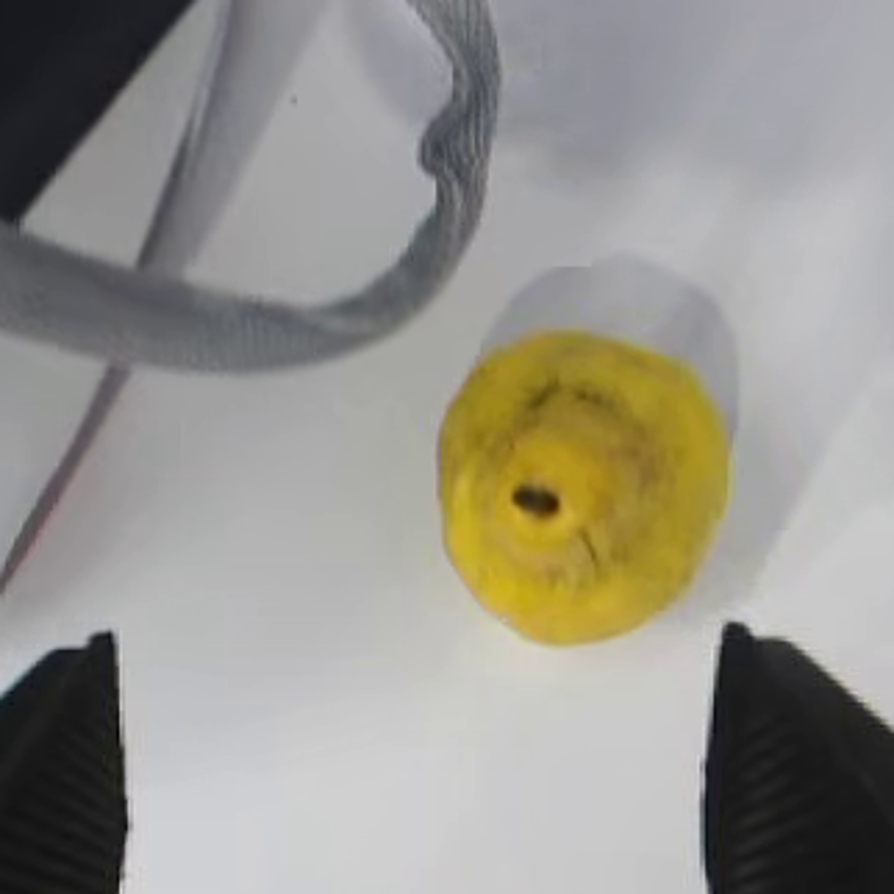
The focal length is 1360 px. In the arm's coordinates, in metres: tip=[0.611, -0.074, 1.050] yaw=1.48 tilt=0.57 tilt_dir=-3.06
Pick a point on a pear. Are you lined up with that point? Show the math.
Pear: pixel (587, 478)
Where the gripper would land: (486, 650)
Gap right in the image ~ 0.025 m
Gap up in the image ~ 0.038 m
Image right, in the arm's axes = (cos(yaw), sin(yaw)) = (cos(1.48), sin(1.48)) = (0.091, 0.996)
Image up, in the arm's axes = (-sin(yaw), cos(yaw)) = (-0.996, 0.091)
Move = gap right * image right + gap up * image up = 0.025 * (0.091, 0.996) + 0.038 * (-0.996, 0.091) = (-0.036, 0.028) m
Goal = tip + move = (0.611, -0.074) + (-0.036, 0.028) = (0.575, -0.046) m
Length of the move = sqrt((-0.036)**2 + 0.028**2) = 0.046 m
Lined up (within 0.02 m)? 0.046 >= 0.02, so no
